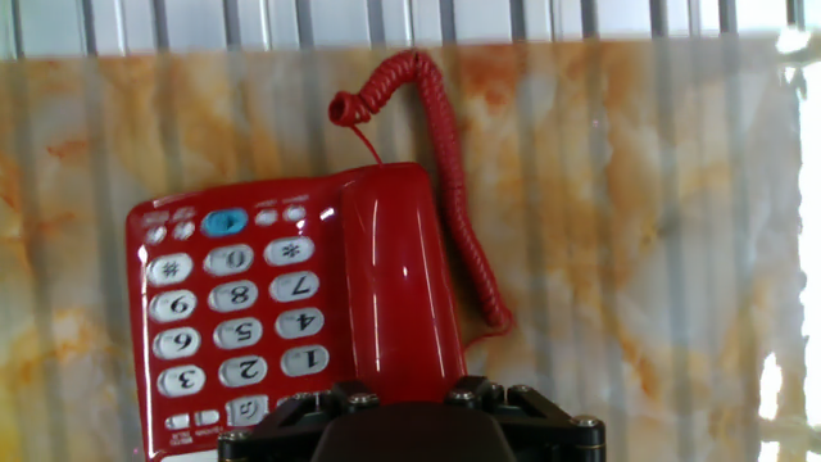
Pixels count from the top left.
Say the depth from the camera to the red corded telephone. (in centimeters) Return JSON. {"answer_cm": 29.2}
